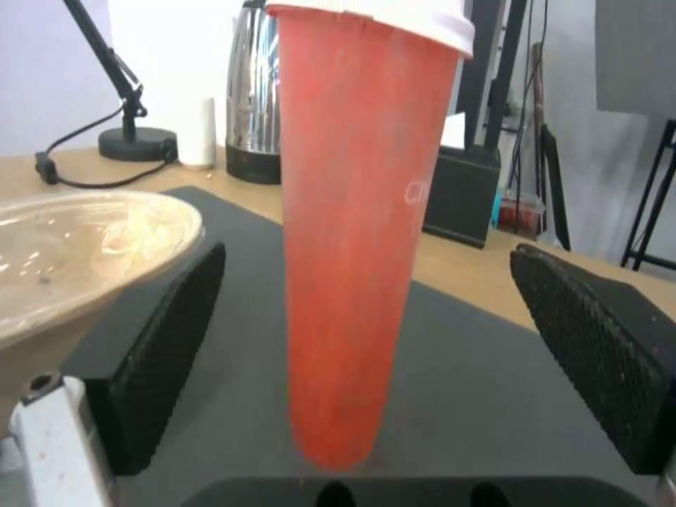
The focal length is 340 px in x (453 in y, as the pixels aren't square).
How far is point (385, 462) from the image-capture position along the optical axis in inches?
8.12

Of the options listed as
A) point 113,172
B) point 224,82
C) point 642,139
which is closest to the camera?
point 113,172

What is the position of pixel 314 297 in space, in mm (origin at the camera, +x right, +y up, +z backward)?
(-12, -16, -161)

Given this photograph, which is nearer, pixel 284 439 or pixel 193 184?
pixel 284 439

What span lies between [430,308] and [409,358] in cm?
7.7

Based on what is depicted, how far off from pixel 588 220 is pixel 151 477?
2.84 m

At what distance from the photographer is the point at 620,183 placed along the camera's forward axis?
86.50 inches

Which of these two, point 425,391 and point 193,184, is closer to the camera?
point 425,391

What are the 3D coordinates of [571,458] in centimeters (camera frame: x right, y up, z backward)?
(15.3, -10.2, -22.3)

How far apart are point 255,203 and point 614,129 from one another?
253.7 cm

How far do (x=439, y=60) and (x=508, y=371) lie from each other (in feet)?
0.76

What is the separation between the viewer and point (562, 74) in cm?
222.1

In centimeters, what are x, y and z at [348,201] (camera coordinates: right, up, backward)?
(0.4, 1.6, -14.0)

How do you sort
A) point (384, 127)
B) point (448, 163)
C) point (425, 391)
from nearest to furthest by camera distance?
point (384, 127) → point (425, 391) → point (448, 163)

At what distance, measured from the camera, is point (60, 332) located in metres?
0.17

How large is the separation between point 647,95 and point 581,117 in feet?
3.64

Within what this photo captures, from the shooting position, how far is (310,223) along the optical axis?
14.9 cm

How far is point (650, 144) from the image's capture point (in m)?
2.07

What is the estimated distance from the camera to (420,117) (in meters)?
0.13

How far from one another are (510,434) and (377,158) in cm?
18.9

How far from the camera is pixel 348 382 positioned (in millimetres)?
174

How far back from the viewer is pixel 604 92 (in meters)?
1.43
